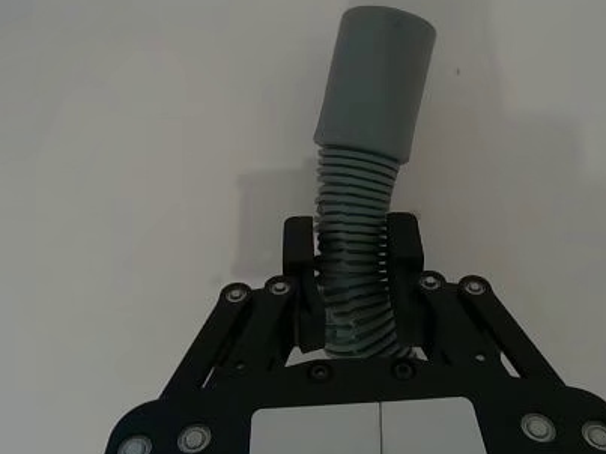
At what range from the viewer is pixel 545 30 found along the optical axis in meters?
0.18

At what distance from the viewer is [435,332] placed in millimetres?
144

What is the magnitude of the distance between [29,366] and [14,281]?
26mm

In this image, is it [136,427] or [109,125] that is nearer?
[136,427]

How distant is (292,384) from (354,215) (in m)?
0.06

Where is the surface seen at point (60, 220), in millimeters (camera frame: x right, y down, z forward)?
(-76, -2, 190)

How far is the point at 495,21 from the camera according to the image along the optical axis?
184 millimetres

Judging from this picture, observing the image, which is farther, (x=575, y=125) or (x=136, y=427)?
(x=575, y=125)

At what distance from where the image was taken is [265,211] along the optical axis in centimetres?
18.5

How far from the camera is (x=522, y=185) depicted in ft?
0.59

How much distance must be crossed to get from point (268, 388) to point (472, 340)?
0.163ft

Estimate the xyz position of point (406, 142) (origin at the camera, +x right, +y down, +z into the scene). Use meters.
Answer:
(0.030, -0.025, 0.168)

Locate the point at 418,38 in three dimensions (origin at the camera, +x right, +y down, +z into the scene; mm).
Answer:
(33, -54, 164)

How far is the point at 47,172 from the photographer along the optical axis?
0.628 feet

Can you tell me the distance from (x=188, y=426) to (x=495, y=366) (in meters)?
0.06

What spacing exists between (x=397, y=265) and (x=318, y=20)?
8.6 cm

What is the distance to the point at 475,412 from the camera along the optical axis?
4.24 inches

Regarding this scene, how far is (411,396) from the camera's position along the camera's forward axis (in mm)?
112

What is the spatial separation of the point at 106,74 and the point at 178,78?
0.02 meters

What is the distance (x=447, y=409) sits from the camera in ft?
0.36
